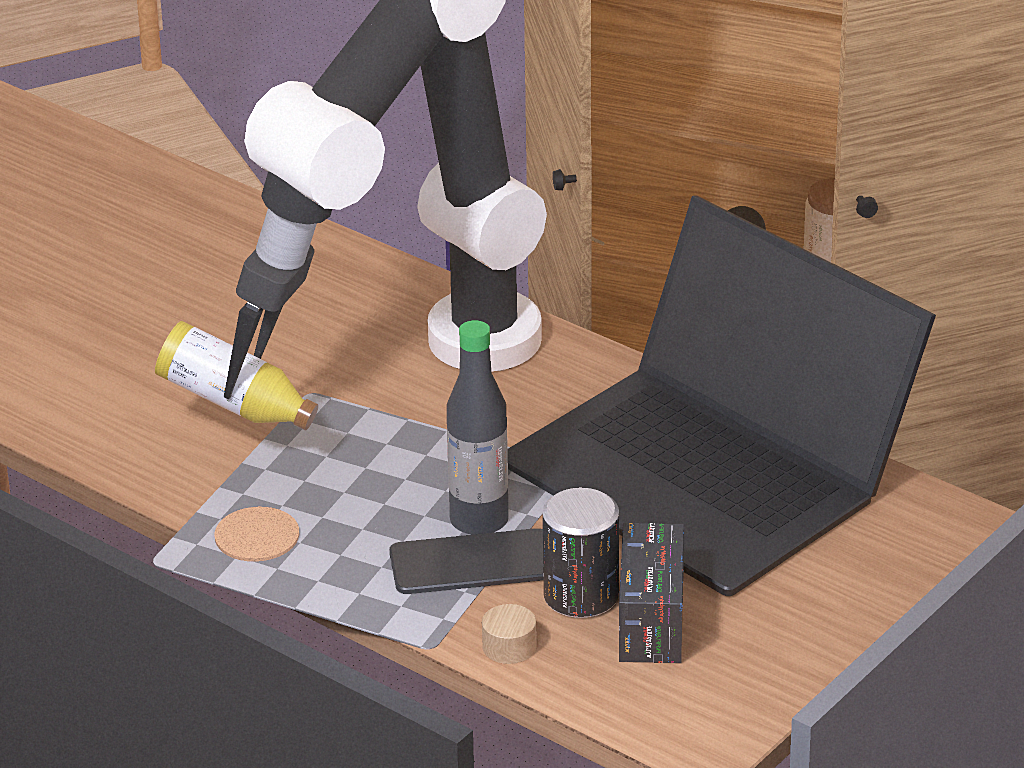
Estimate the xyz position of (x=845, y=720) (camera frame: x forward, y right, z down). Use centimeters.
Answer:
(308.3, 29.6, 29.9)

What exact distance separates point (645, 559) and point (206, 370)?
1.672ft

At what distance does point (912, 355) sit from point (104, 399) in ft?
2.846

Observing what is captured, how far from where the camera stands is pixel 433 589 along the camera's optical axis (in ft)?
11.246

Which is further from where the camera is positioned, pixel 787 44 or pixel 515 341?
pixel 787 44

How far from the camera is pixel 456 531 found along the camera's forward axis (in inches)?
138.19

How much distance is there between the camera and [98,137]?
4.153 metres

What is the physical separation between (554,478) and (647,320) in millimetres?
1561

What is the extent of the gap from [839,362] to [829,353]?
0.015m

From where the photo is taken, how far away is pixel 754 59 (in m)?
4.787

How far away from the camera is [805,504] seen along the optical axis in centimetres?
351.7

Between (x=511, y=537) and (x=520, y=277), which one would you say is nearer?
(x=511, y=537)

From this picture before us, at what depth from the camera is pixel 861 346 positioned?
138.88 inches

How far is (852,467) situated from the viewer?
3.542m

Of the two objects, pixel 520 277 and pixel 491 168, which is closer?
pixel 491 168

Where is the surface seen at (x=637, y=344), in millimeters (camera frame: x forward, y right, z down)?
(5073, 183, -58)

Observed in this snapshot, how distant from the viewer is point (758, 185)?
16.076 feet
